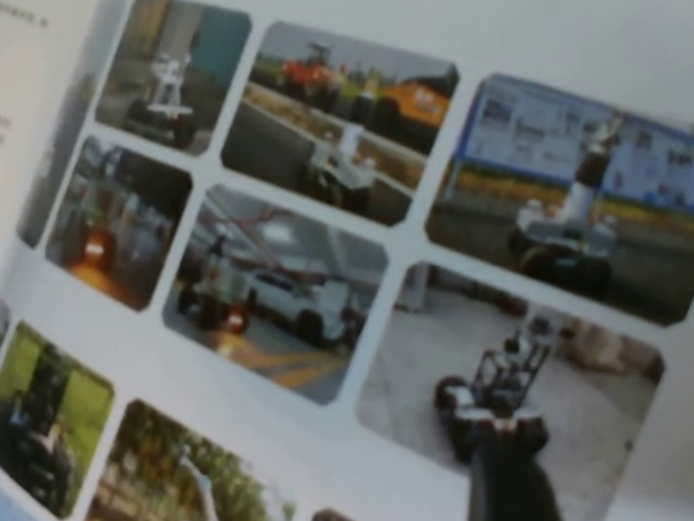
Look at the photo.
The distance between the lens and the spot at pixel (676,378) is 134 millimetres.
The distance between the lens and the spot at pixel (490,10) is 160 millimetres.
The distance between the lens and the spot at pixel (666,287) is 136 millimetres.
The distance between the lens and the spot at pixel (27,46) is 245 millimetres.
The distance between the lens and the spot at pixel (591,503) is 136 millimetres.
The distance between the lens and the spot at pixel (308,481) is 156 millimetres.
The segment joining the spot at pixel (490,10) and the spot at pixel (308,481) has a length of 84 millimetres.
